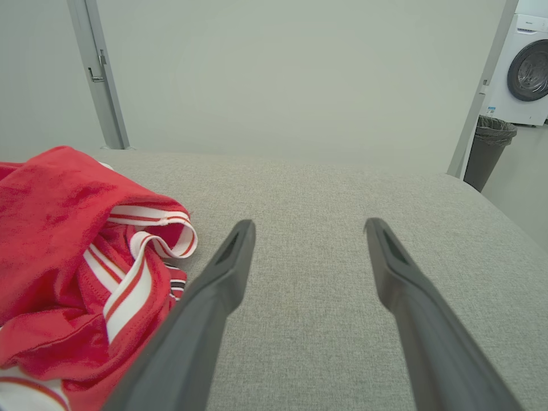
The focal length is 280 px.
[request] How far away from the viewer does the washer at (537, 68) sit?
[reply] 230.8 centimeters
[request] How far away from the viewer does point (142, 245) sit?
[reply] 19.0 centimeters
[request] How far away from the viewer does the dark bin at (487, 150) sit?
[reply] 102.6 centimeters
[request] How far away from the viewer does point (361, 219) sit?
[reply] 32.1 centimeters
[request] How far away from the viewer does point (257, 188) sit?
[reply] 37.0 centimeters
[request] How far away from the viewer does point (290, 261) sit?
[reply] 26.0 centimeters
